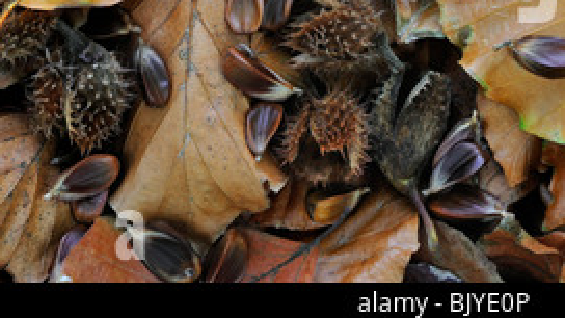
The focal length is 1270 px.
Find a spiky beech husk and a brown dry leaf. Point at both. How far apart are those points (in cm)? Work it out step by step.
Spiky beech husk: at (82, 98), depth ≈ 24.2 cm
Brown dry leaf: at (198, 109), depth ≈ 24.6 cm
Difference across the image ≈ 2.1 cm
Depth difference = 24.6 − 24.2 = 0.4 cm
Straight-line distance = √(difference across the image² + depth difference²) = √(2.1² + 0.4²) = 2.1 cm
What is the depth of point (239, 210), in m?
0.25
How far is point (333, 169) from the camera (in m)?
0.25
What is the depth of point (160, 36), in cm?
24.8
